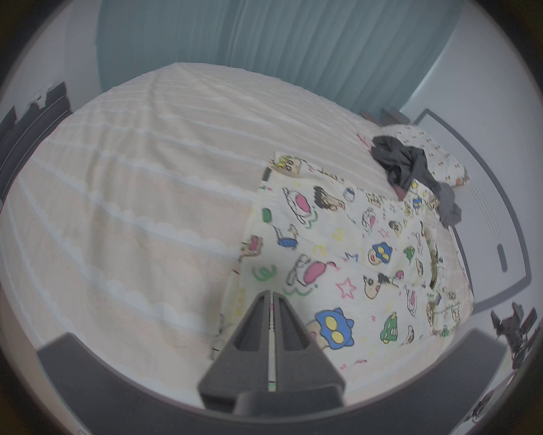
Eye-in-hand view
> Work out whether the spot at (189,171) or the spot at (348,323) is the more distant one.
spot at (189,171)
> What's the distance from my viewpoint to the spot at (177,180), in millimeters? Digits only.
173
> How much extra distance from the camera does the spot at (221,157) have compared with the spot at (218,299), in millimeters? Digits only.
93
> Estimate the camera's range to the spot at (181,101). Measure in millimeters. Digits only.
284
> Is the spot at (273,108) nearer than 200 millimetres to the camera or not? Yes or no?
No
> what's the real distance the spot at (177,180) to the spot at (348,323)
Measure in millimeters. Digits only.
262
